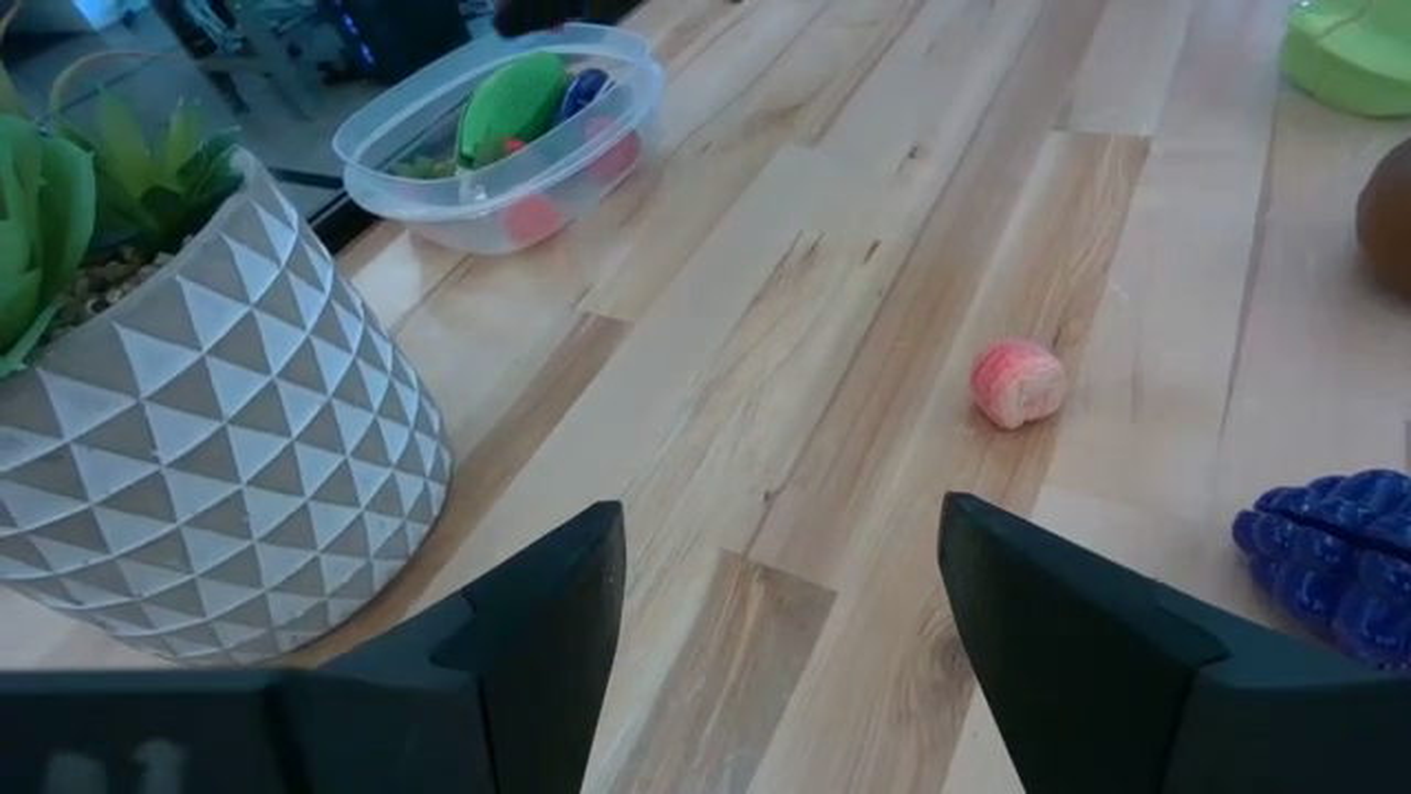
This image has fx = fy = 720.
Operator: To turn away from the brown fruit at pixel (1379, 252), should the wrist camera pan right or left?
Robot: Left
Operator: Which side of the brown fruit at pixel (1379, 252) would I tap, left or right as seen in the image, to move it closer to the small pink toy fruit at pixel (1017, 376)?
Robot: Right
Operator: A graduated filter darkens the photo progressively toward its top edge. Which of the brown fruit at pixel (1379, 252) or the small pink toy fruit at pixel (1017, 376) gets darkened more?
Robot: The brown fruit
